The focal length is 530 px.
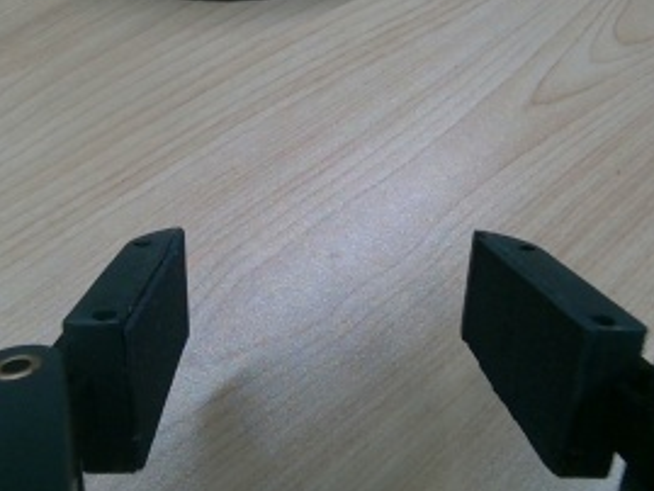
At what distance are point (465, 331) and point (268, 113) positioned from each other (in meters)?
0.09

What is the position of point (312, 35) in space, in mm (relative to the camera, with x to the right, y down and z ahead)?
(-6, -76, 188)

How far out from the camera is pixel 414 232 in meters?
0.14

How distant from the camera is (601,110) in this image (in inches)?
6.63

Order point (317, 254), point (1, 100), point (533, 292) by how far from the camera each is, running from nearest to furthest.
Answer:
1. point (533, 292)
2. point (317, 254)
3. point (1, 100)

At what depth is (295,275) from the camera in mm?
134

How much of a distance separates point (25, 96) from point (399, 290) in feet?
0.46

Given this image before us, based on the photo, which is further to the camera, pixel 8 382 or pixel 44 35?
pixel 44 35

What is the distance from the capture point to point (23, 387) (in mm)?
60

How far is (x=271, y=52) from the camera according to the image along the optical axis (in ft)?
0.60

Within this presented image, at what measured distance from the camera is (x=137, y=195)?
147 mm

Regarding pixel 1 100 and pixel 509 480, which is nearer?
pixel 509 480

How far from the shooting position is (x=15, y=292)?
0.424ft

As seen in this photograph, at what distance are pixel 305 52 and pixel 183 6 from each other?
0.06m

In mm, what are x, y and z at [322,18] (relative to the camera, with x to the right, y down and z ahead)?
(-2, -84, 194)

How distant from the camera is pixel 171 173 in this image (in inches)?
5.99

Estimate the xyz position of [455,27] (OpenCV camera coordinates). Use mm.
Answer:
(45, -77, 191)

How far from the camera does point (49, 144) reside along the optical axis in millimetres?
158

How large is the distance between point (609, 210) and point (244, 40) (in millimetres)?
129

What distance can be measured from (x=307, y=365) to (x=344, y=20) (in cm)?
13.2

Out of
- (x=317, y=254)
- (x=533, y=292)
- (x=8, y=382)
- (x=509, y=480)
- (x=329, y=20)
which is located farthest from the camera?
(x=329, y=20)

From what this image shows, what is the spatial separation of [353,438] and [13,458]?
0.08 m

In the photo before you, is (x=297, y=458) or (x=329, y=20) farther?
(x=329, y=20)
